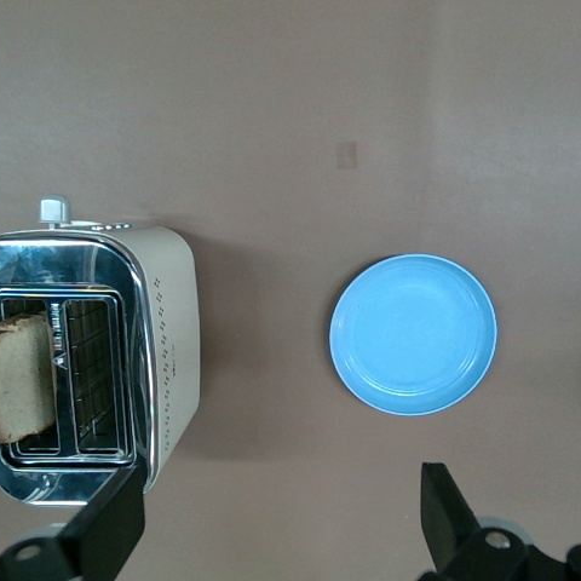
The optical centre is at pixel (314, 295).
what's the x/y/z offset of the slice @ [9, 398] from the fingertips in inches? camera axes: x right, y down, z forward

-9.3, 0.8, 8.3

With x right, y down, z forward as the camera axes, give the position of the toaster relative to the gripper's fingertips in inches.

-6.1, -2.8, 8.6

